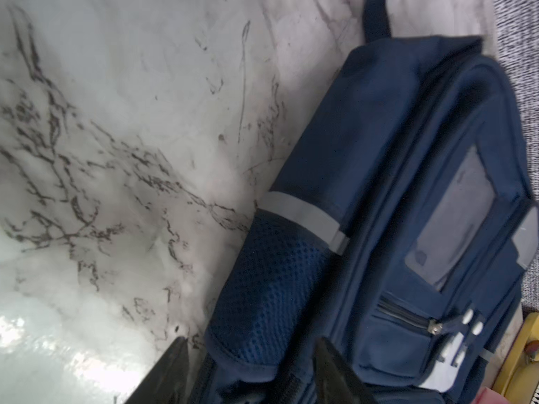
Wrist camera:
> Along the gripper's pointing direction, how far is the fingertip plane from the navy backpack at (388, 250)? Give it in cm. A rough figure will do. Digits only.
3
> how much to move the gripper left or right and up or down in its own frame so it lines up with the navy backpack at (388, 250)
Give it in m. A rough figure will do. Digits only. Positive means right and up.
+0.07, +0.02
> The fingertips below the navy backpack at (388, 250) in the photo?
yes
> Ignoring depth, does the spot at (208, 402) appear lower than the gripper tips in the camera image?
yes
